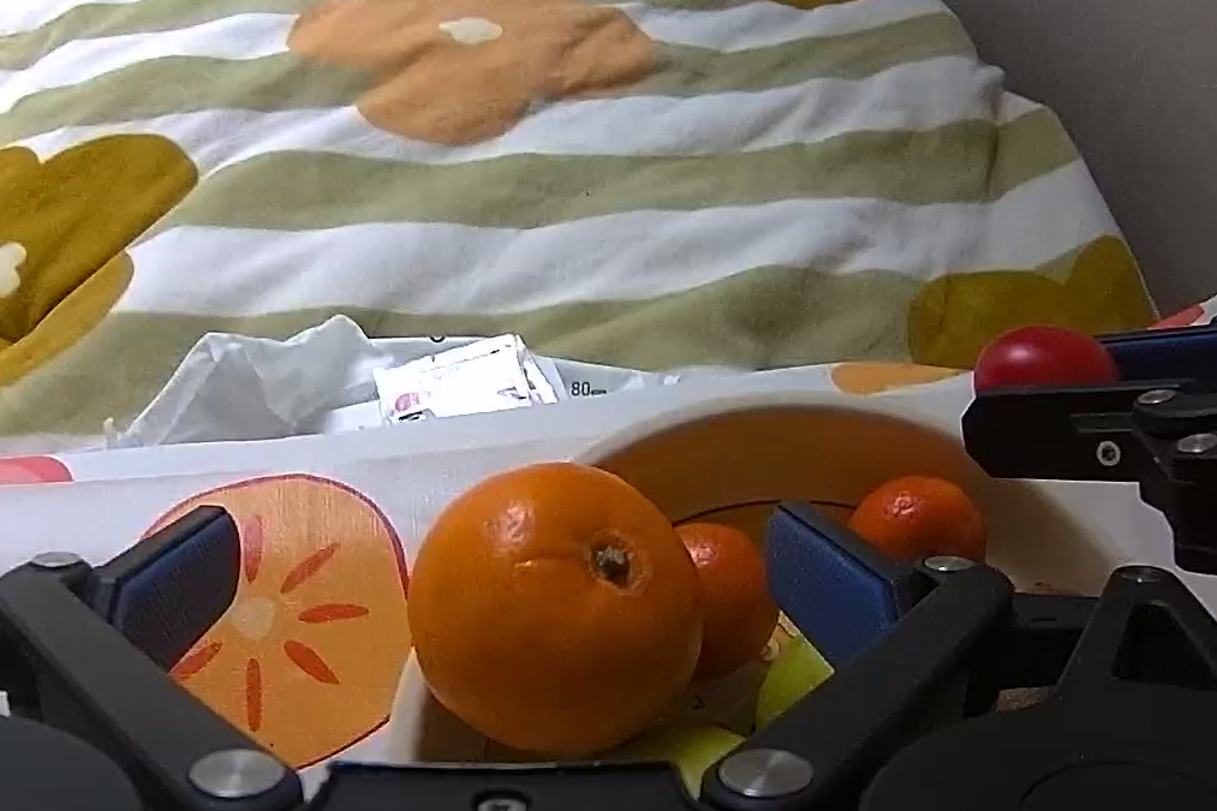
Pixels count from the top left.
From this vantage point, how far off is the orange (mm)? Number only. Answer: 152
From this vantage point, how far off is the bowl (mm)? Number only. Answer: 226
Tell me the width of the orange in the real world. In mm, please. Number only. Answer: 55
What distance is there between the bowl located at (x=770, y=454) and the orange located at (x=560, y=607) (mm)? Number only. Answer: 97
